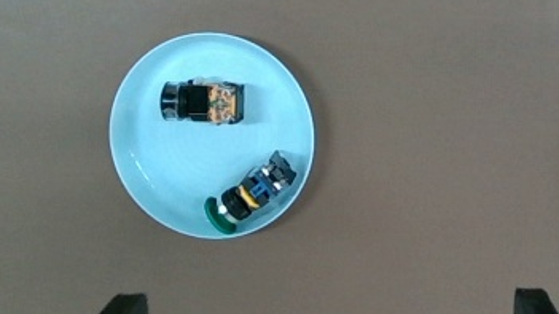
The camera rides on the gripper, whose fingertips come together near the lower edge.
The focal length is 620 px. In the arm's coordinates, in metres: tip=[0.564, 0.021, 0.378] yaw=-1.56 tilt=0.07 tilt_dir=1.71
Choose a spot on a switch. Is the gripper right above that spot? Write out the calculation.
Switch: at (206, 101)
Where the gripper would land: (395, 96)
Offset right in the image ≈ -0.163 m
Offset up in the image ≈ 0.001 m
Image right, in the arm's axes = (cos(yaw), sin(yaw)) = (cos(-1.56), sin(-1.56)) = (0.011, -1.000)
Image up, in the arm's axes = (-sin(yaw), cos(yaw)) = (1.000, 0.011)
Move = offset right × image right + offset up × image up = -0.163 × (0.011, -1.000) + 0.001 × (1.000, 0.011) = (-0.001, 0.163) m
New position = tip + move = (0.564, 0.021) + (-0.001, 0.163) = (0.563, 0.184) m
Length of the move = √((-0.001)² + 0.163²) = 0.163 m
Lined up (within 0.02 m)? 0.163 ≥ 0.02, so no
